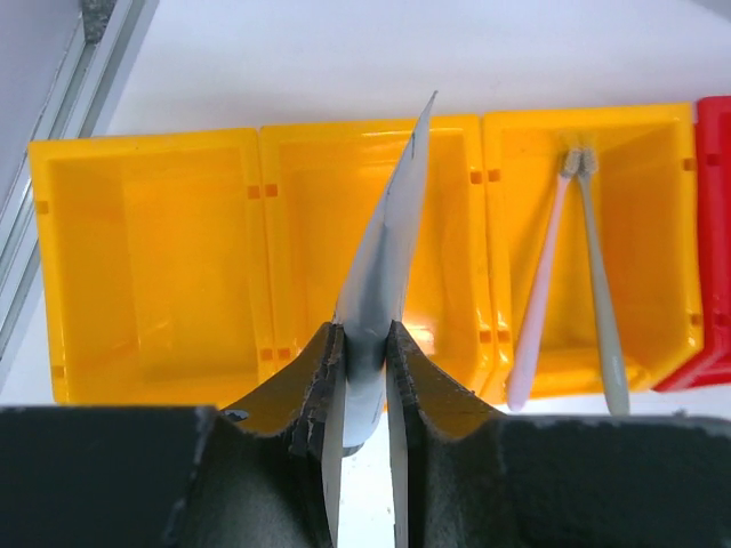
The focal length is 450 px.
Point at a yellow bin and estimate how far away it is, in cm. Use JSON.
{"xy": [151, 222], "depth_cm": 30.7}
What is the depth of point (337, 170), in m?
0.305
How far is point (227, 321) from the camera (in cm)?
31.4
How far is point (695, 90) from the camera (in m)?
0.325
